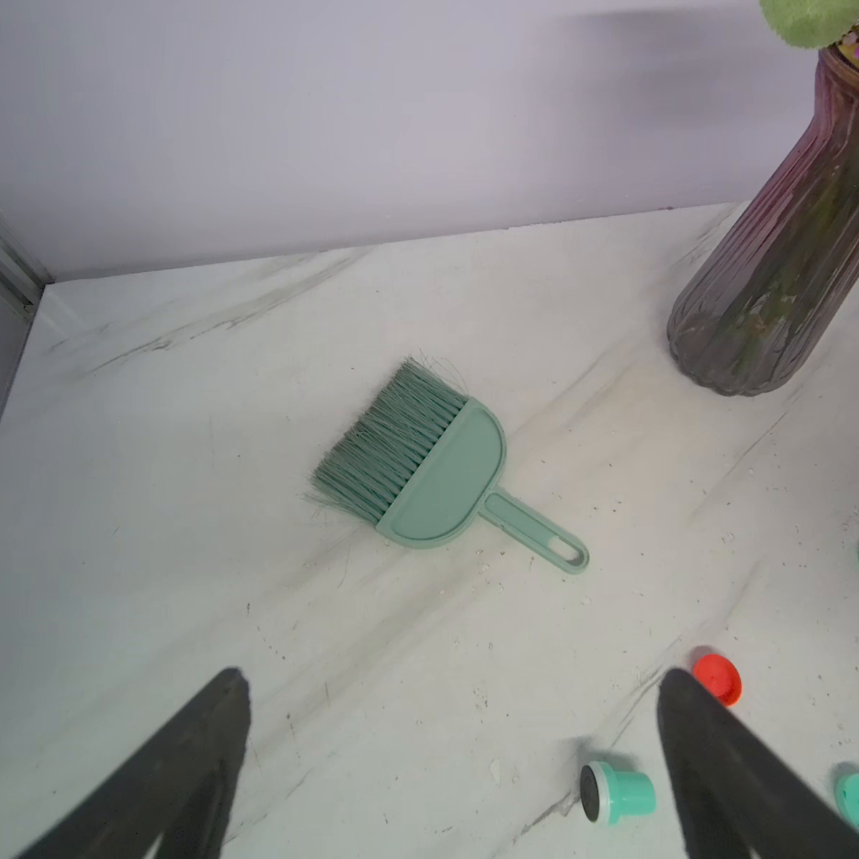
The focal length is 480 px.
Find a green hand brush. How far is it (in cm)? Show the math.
Position in the image: (411, 469)
Opposite edges: (355, 421), (585, 566)
Apparent size = √((585 − 355)² + (566 − 421)²) = 272 px
True size ≈ 19.2 cm
Distance from the camera = focal length × true size ÷ apparent size = 480 × 19.2 ÷ 272 = 33.9 cm
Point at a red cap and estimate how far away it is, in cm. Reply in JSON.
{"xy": [716, 672], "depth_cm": 29.4}
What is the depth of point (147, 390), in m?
0.40
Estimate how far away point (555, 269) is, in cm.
45.9
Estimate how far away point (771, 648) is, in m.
0.30
